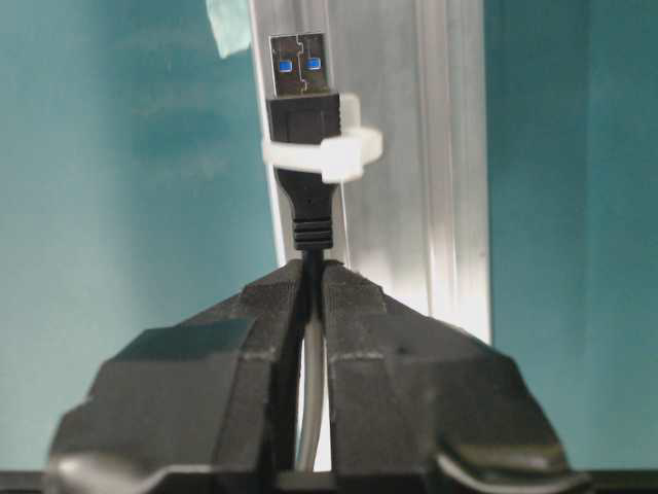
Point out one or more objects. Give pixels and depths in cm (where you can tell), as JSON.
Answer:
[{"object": "white ring", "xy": [344, 155]}, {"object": "plug", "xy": [303, 103], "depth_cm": 14.8}]

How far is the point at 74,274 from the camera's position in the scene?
0.201 m

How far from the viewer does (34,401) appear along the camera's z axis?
0.691 feet

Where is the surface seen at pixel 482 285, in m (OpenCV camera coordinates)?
(0.047, 0.009, 0.200)

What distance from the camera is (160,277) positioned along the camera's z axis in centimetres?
20.5

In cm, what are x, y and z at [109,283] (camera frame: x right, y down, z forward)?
(-6.5, 0.8, 20.3)

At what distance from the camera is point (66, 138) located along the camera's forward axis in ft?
0.625

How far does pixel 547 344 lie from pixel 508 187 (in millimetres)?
57

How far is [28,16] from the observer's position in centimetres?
18.0

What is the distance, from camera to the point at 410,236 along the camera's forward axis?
0.618ft

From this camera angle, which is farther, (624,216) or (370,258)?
(624,216)

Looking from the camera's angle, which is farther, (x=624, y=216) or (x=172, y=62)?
(x=624, y=216)

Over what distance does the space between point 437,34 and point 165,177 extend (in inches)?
3.42

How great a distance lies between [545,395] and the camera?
23.4 centimetres

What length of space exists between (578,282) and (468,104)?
0.082 m

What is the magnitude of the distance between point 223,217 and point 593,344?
134 millimetres

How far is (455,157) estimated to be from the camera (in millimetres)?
181
